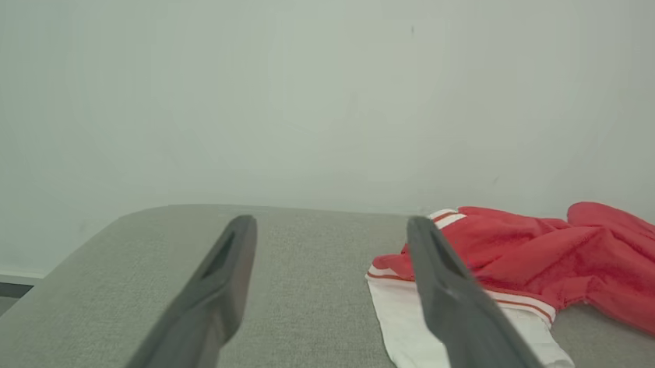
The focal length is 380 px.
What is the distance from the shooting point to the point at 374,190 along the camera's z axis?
2.277ft

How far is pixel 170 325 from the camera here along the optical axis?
0.070m

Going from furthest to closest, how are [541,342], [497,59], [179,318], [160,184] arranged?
[160,184] > [497,59] > [541,342] > [179,318]

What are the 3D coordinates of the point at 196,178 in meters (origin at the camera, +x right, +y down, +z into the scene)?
(-0.243, -0.011, 0.696)

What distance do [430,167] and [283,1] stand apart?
0.368m

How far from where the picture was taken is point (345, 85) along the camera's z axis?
630 mm

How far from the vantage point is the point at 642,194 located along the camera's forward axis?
2.241 feet

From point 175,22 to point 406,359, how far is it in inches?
23.28

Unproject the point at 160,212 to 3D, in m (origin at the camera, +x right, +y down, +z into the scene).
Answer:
(-0.230, 0.038, 0.514)

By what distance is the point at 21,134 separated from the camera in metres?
0.675

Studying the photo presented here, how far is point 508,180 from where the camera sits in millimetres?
681

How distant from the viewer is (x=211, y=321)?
0.075m

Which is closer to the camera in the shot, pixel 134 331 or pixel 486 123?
pixel 134 331

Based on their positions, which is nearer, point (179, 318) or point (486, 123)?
point (179, 318)

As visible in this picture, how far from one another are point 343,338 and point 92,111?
61.7cm

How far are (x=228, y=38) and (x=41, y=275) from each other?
0.659 metres

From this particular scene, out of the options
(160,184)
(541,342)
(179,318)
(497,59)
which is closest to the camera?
(179,318)

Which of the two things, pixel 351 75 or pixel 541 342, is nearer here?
pixel 541 342

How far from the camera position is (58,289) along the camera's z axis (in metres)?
0.357

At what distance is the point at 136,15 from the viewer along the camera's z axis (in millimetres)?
598

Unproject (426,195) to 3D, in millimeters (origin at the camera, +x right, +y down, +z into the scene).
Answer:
(180, 21, 696)

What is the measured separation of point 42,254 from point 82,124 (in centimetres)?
32.1

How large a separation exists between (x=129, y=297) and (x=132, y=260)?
70 millimetres
